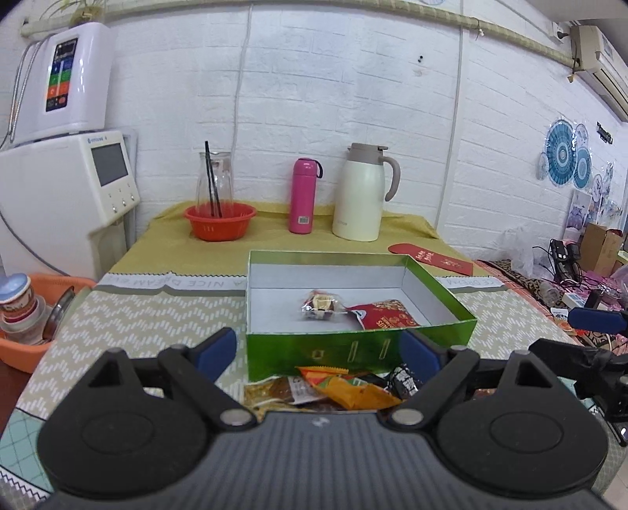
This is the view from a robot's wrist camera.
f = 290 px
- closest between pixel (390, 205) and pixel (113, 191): pixel (113, 191)
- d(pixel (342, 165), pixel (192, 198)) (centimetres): 43.8
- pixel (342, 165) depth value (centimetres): 81.2
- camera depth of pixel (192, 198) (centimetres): 75.7
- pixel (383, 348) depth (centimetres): 30.9
